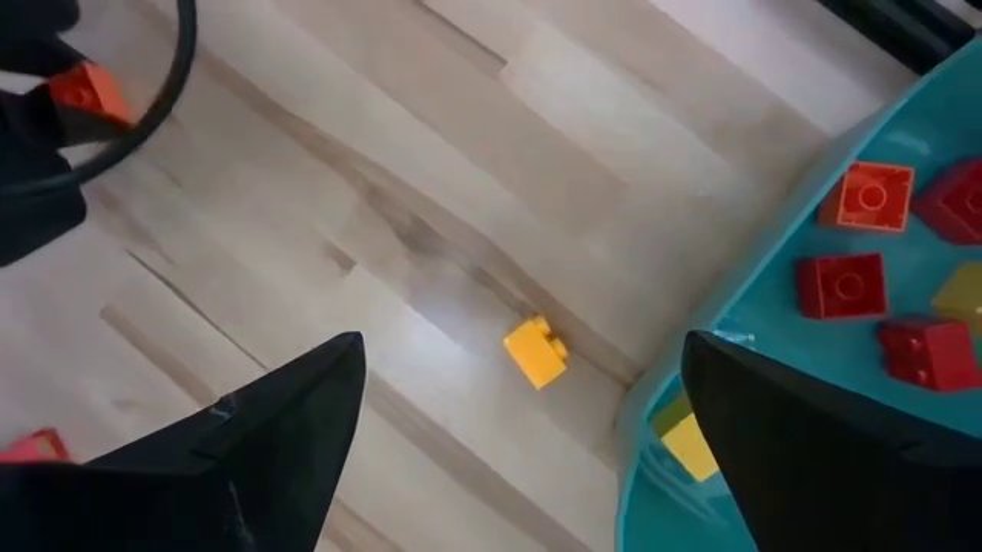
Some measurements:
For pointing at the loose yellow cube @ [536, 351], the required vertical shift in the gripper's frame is down.
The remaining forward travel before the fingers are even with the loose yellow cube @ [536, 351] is 12.9cm.
